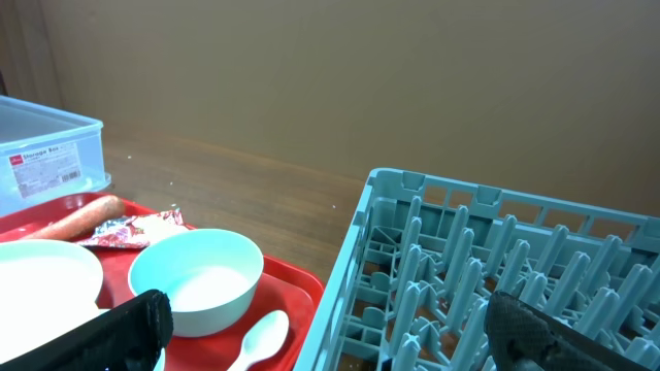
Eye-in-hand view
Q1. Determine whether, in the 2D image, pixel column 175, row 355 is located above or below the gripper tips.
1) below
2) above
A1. 1)

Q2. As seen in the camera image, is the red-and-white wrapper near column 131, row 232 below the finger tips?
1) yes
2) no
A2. 2)

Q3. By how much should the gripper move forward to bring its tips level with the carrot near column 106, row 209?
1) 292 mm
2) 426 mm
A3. 1)

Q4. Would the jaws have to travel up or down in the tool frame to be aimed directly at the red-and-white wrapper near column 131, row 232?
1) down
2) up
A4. 1)

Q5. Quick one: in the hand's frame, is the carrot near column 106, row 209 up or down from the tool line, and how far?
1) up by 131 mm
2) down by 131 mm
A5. 2)

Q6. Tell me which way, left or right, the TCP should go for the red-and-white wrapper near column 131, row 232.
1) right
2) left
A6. 2)

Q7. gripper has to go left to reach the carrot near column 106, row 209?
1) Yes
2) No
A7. 1)

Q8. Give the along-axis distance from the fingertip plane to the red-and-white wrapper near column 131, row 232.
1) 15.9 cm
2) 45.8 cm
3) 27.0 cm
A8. 3)

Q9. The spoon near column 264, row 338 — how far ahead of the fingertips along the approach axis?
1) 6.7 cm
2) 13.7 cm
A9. 2)

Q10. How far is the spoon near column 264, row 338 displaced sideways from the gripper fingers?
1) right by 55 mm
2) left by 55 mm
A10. 2)

